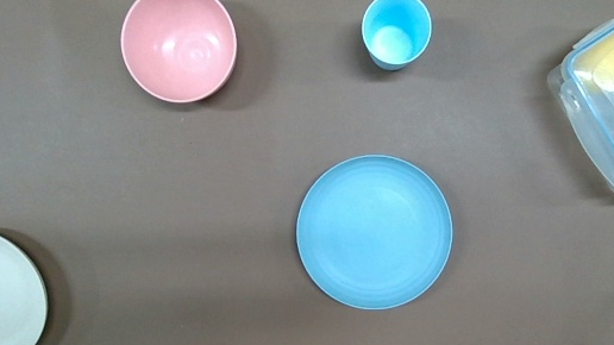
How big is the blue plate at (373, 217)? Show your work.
True size ≈ 20.2 cm
Edges: (296, 232), (451, 232)
Size in pixels = 451 - 296 = 155 px
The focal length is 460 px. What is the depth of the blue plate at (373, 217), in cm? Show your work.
Distance from the camera = focal length × true size / size in pixels = 460 × 20.2 / 155 = 59.9 cm
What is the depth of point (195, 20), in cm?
57.5
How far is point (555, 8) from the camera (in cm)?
57.3
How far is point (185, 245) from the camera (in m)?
0.617
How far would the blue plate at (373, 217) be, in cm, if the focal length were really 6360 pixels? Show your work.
Distance from the camera = focal length × true size / size in pixels = 6360 × 20.2 / 155 = 828.9 cm
